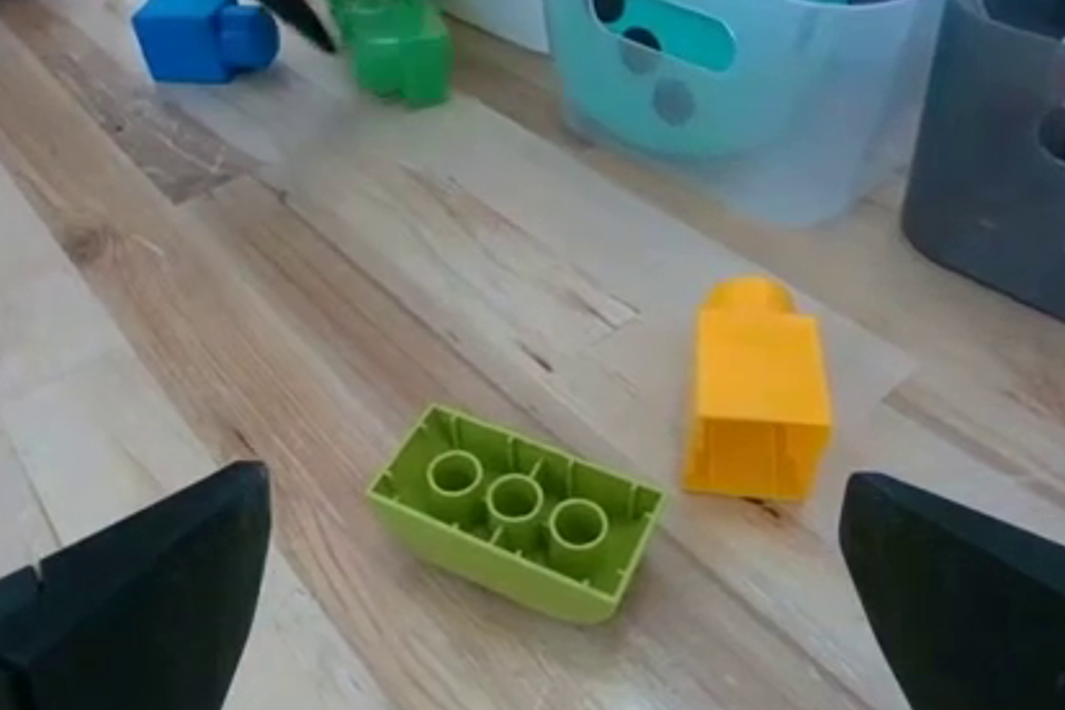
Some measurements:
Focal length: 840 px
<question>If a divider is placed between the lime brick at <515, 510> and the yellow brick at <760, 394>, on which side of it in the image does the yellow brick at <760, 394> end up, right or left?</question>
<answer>Right.</answer>
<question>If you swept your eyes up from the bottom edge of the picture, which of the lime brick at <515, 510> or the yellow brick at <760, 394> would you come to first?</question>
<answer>The lime brick.</answer>
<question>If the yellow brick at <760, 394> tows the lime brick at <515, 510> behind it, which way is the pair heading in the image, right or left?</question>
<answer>Right.</answer>
